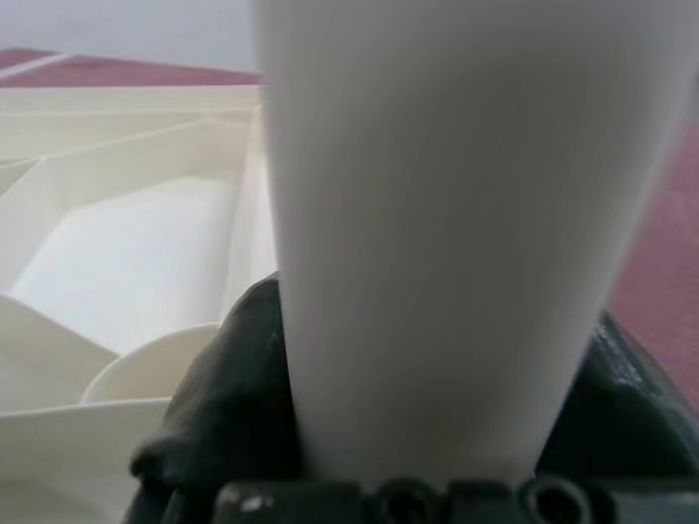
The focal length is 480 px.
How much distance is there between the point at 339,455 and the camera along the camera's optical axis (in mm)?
63

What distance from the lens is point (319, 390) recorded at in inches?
2.39

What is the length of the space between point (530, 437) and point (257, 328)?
1.54 inches

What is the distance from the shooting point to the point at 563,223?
6.0 centimetres

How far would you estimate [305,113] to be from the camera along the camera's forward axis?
60 millimetres

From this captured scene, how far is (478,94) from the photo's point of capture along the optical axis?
52 millimetres

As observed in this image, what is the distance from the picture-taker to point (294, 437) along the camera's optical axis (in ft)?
0.20

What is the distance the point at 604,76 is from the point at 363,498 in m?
0.05

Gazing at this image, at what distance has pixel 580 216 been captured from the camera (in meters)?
0.06

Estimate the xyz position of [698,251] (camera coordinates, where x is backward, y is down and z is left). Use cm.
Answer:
(-28.4, -0.7, -21.3)

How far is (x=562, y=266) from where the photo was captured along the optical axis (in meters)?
0.06

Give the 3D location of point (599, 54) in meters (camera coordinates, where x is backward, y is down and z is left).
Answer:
(-0.050, -0.022, -0.027)

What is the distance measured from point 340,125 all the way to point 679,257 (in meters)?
0.30

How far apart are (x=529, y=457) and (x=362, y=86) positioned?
0.175 feet

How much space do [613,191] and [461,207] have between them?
20mm

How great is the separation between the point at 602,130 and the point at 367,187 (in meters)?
0.03

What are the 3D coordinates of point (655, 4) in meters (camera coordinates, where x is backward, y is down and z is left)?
(-0.048, -0.027, -0.032)

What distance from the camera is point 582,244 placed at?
62mm
